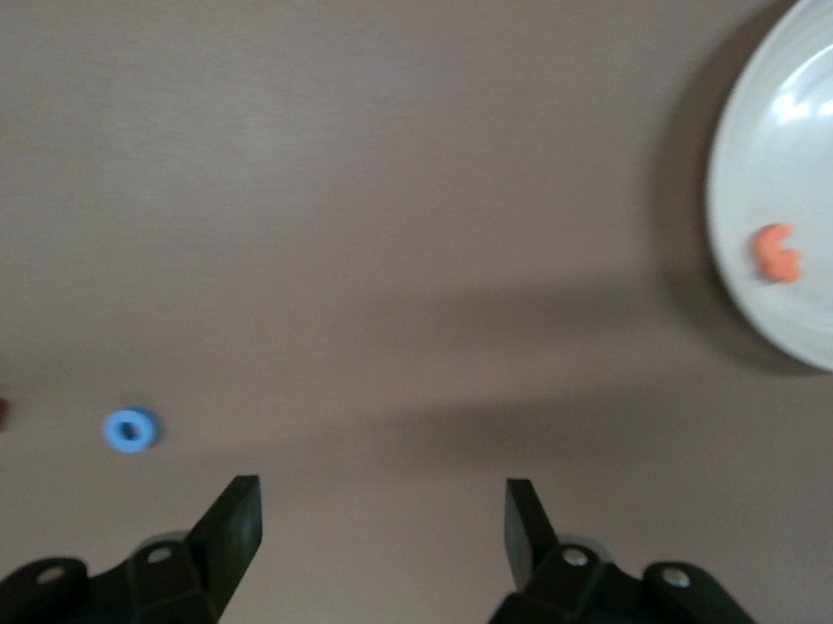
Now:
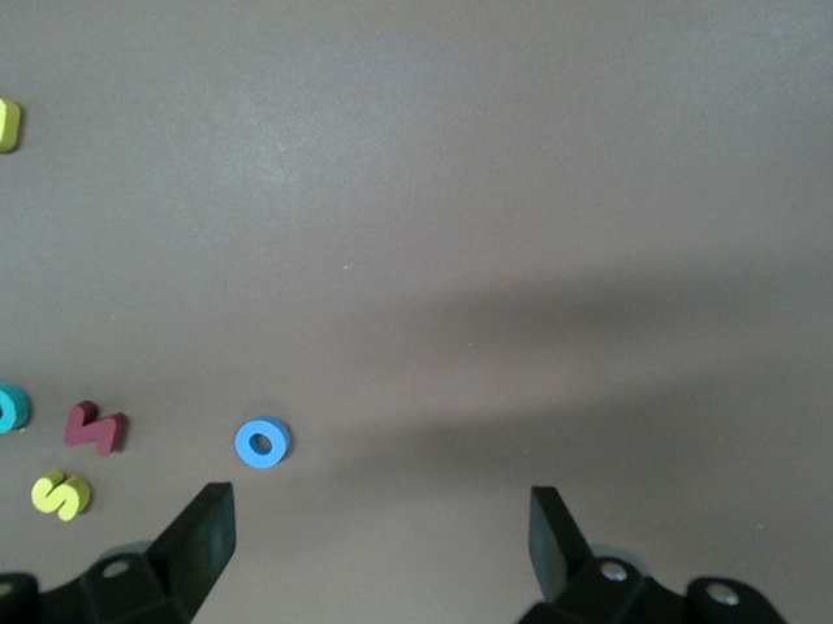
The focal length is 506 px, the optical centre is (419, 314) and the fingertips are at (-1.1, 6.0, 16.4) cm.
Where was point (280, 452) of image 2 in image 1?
[149, 438]
